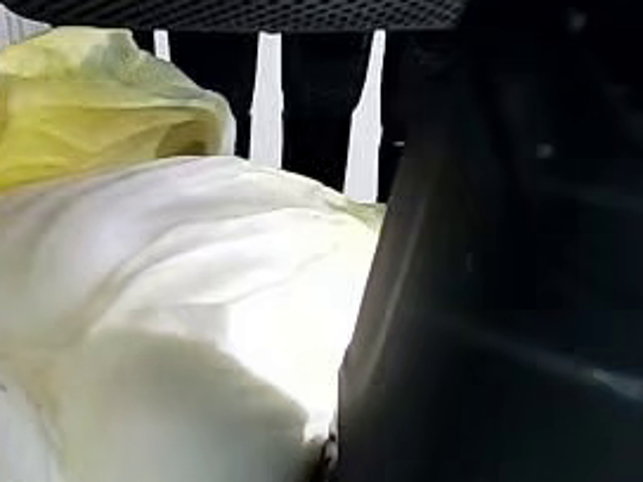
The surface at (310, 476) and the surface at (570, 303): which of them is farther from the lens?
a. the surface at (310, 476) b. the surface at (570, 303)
a. the surface at (310, 476)

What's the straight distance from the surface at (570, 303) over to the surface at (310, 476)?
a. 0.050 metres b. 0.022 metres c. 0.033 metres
a. 0.050 metres

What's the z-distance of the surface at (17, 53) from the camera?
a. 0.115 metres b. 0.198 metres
a. 0.115 metres

